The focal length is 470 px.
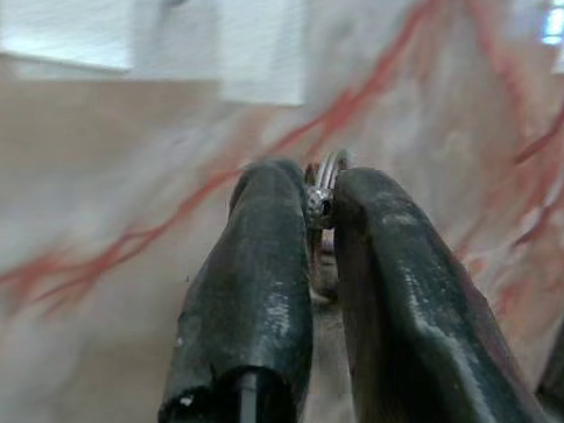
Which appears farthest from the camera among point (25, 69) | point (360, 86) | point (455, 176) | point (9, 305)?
point (455, 176)

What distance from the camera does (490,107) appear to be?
26.4 cm

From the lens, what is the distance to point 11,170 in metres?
0.125

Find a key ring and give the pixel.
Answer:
[325, 178]

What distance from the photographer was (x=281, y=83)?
0.563 feet

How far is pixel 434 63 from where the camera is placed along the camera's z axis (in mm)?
222

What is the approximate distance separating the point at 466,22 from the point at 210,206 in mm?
156

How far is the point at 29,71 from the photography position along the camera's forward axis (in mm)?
118

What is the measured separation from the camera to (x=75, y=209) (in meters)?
0.140

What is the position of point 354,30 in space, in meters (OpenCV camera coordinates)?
(0.029, -0.072, 0.184)

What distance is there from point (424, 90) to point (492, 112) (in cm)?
6.6

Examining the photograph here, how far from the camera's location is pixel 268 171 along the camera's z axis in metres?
0.088

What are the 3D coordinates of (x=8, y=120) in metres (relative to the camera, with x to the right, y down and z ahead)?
(-0.072, -0.024, 0.119)

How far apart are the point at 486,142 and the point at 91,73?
0.746 feet

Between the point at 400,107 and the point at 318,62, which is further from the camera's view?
the point at 400,107

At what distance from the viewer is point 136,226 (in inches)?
6.14
